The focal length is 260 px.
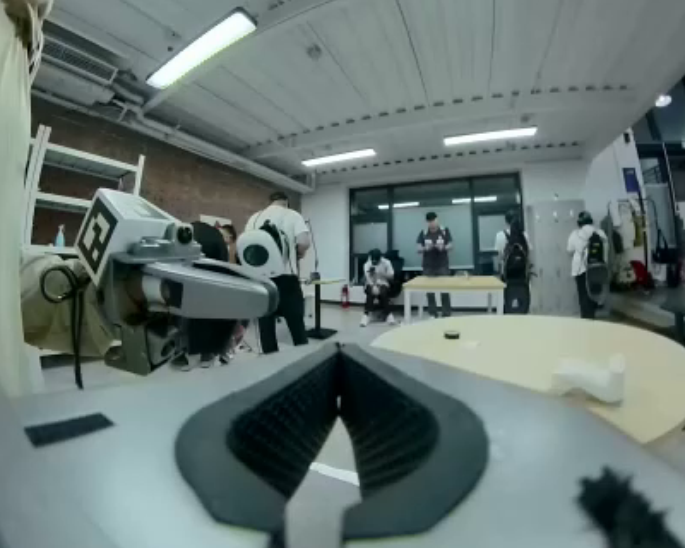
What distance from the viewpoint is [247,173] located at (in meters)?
4.152

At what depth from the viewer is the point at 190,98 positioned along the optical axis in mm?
2355

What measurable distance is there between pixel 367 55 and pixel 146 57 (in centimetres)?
221.5

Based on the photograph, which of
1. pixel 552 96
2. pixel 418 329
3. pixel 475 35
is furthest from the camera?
pixel 552 96

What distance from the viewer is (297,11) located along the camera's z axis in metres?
1.177

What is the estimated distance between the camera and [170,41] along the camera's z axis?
4.769 feet

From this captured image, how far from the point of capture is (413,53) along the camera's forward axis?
1.808 metres

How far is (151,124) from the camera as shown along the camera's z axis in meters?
2.299

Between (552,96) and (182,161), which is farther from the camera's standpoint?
(182,161)

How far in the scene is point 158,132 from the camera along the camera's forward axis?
2.464 meters

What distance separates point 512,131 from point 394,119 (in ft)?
5.017

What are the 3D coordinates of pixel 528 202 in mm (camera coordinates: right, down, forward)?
(3323, -1124, 3908)

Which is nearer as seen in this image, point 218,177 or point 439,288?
point 439,288

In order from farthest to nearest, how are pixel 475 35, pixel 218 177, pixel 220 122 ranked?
1. pixel 218 177
2. pixel 220 122
3. pixel 475 35

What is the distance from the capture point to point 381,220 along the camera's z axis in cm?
505.4

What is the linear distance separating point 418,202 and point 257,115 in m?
3.327

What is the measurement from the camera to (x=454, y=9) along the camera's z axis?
1.228 meters

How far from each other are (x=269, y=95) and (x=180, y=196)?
187.0cm

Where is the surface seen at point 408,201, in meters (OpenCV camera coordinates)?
(1.310, -1.402, 4.857)

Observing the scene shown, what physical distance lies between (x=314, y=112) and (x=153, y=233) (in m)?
3.408

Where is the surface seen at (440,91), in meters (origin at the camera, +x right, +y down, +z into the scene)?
(1.167, -2.053, 2.393)

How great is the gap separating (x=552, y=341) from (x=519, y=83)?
2888 millimetres

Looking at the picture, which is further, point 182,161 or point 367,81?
point 182,161
